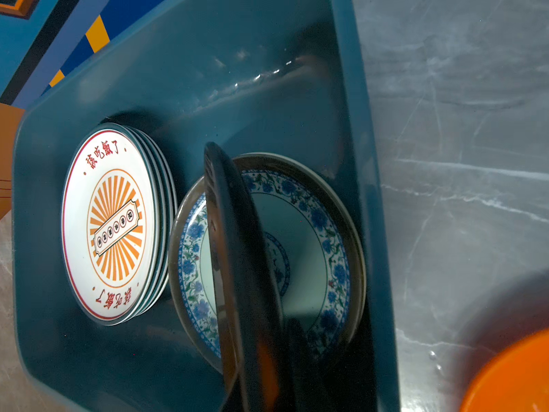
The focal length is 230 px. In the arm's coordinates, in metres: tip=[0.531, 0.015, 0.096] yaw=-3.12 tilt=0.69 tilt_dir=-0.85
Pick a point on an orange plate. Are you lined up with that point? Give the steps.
Orange plate: pixel (538, 365)
Spot straight below the gripper: (320, 285)
Error right in the picture ≈ 0.102 m
Error up in the picture ≈ -0.019 m
Picture right, in the arm's axes = (cos(yaw), sin(yaw)) = (cos(-3.12), sin(-3.12)) = (-1.000, -0.022)
Picture up, in the arm's axes = (-sin(yaw), cos(yaw)) = (0.022, -1.000)
Move = error right × picture right + error up × picture up = 0.102 × (-1.000, -0.022) + (-0.019) × (0.022, -1.000) = (-0.102, 0.017) m
Target = tip + move = (0.531, 0.015) + (-0.102, 0.017) = (0.429, 0.032) m
Distance to move = √((-0.102)² + 0.017²) = 0.103 m
Lined up (within 0.02 m)? 0.103 ≥ 0.02, so no
